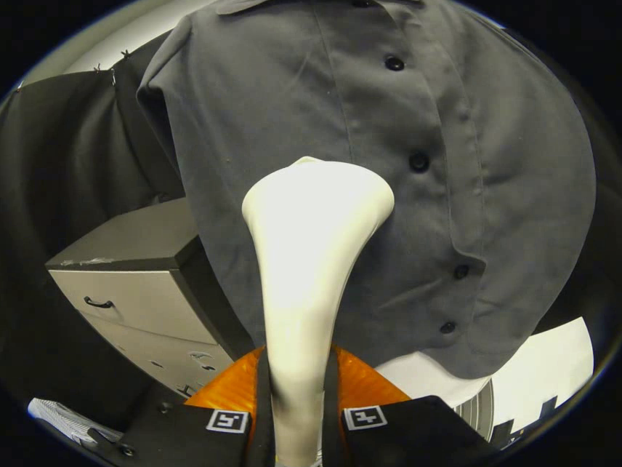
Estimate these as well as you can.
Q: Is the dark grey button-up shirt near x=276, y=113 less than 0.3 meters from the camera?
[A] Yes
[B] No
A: [A]
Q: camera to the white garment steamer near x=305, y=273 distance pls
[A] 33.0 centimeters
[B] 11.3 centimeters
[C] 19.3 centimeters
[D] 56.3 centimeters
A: [B]
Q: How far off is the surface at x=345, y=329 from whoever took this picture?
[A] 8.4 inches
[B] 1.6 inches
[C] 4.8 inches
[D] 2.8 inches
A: [A]
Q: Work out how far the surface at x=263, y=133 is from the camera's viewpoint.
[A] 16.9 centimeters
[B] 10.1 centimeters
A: [A]
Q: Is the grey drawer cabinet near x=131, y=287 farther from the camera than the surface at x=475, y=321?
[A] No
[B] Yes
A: [B]
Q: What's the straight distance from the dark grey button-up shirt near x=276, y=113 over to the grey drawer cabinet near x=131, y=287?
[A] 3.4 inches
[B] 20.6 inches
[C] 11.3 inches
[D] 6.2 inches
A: [C]
